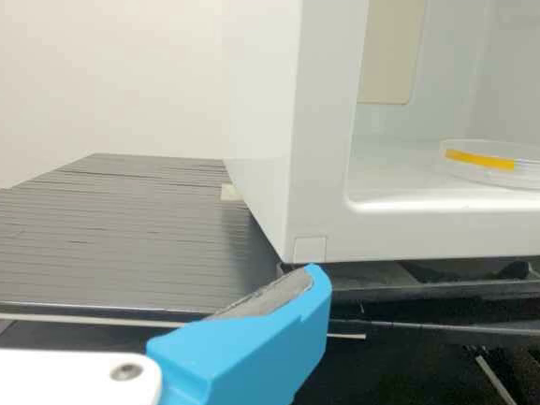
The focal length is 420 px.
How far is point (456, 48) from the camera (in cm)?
47.6
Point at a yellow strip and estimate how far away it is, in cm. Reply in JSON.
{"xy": [487, 161], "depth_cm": 28.6}
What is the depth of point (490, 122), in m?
0.47
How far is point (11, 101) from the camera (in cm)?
85.0
